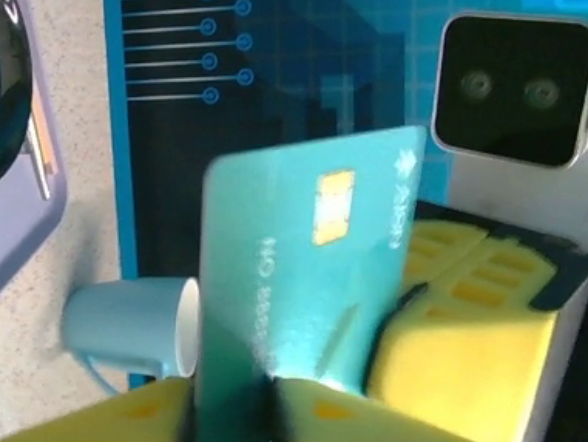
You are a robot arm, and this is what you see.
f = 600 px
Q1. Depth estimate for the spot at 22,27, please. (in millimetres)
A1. 376mm

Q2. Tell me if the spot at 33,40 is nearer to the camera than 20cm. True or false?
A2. false

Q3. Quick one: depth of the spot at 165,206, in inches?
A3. 27.0in

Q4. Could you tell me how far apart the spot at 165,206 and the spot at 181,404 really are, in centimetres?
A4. 62.2cm

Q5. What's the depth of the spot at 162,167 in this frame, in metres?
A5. 0.675m

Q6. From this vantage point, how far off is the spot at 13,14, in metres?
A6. 0.365m

